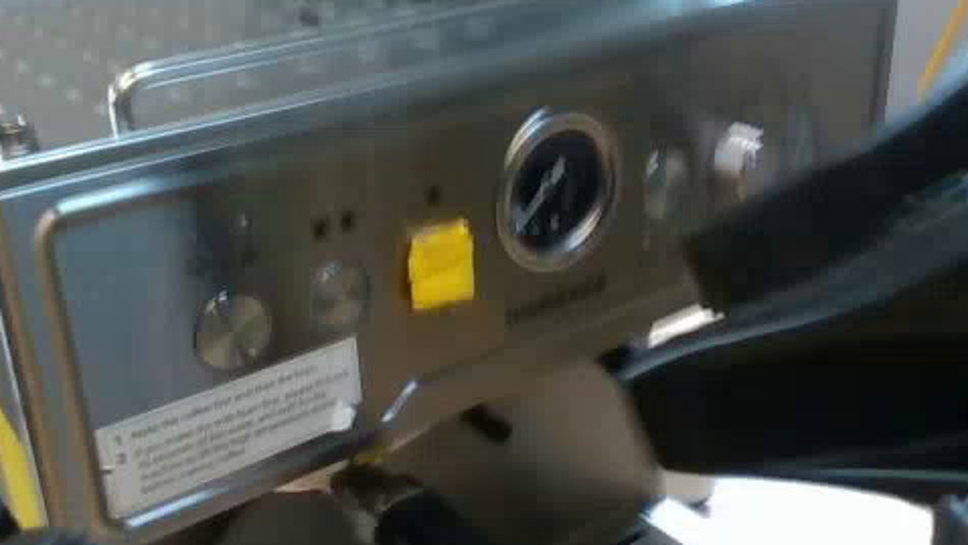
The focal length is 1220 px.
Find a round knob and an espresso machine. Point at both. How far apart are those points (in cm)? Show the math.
Round knob: pixel (235, 329), depth ~ 29.1 cm
Espresso machine: pixel (306, 189), depth ~ 29.1 cm
Offset across the image ~ 3.7 cm
Depth offset = 29.1 - 29.1 = 0.0 cm
Total distance = sqrt(offset across the image**2 + depth offset**2) = sqrt(3.7**2 + 0.0**2) = 3.7 cm
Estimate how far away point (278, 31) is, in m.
0.346
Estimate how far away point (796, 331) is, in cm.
20.9
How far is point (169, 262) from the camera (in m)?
0.275
